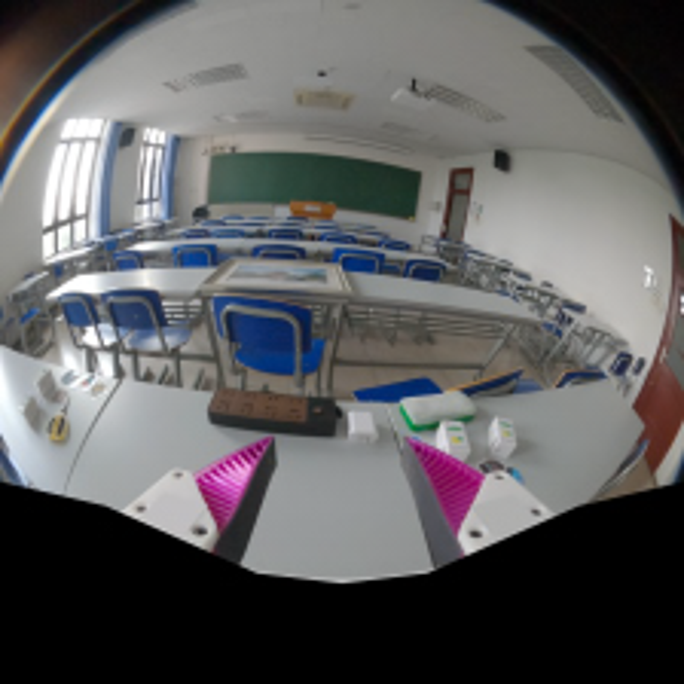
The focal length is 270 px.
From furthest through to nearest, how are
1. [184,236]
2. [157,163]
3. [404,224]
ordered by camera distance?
[404,224] → [157,163] → [184,236]

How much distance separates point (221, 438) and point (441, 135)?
241.57 inches

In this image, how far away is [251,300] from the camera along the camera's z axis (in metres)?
0.85

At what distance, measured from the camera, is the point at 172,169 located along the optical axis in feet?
15.08

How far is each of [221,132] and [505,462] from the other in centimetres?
760.6

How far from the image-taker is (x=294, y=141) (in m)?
5.23

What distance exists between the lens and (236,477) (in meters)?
0.10

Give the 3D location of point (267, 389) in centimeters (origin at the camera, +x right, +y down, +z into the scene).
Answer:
(-47.3, 30.3, 162.0)

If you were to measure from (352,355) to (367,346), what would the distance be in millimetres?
227

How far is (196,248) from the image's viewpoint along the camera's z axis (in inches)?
66.95

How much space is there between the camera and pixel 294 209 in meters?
5.01

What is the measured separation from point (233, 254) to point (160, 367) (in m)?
1.03

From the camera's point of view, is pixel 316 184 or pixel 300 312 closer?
pixel 300 312

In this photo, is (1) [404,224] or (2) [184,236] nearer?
(2) [184,236]

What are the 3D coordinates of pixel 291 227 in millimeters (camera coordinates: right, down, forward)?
(-556, -1243, 2709)

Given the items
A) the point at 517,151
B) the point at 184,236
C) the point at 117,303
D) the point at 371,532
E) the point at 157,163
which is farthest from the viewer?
the point at 157,163

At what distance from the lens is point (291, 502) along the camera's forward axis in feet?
1.06

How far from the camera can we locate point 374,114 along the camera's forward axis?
3601mm

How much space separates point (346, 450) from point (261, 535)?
0.21m

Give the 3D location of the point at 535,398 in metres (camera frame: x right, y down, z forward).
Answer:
(0.552, 0.164, 0.601)

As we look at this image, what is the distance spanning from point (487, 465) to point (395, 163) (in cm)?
737.7

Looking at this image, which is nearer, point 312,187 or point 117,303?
point 117,303

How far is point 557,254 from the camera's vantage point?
280.0 cm
